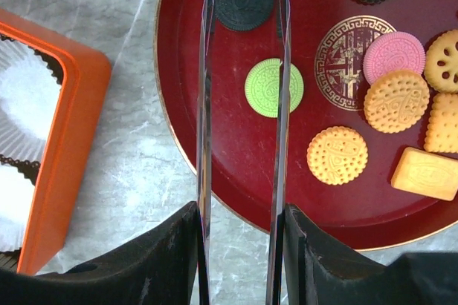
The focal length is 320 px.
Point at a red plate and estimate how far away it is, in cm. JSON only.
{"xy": [377, 217], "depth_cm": 29.1}
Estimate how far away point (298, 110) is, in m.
0.259
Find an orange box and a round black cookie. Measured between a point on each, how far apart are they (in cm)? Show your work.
Orange box: pixel (85, 67), depth: about 21.5 cm
Round black cookie: pixel (243, 7), depth: about 22.4 cm
Offset in the image plane: about 11.4 cm
Depth offset = 22.4 - 21.5 = 0.9 cm
Distance = sqrt(offset in the image plane^2 + depth offset^2) = sqrt(11.4^2 + 0.9^2) = 11.4 cm
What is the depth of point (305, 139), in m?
0.266
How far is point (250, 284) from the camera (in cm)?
31.9
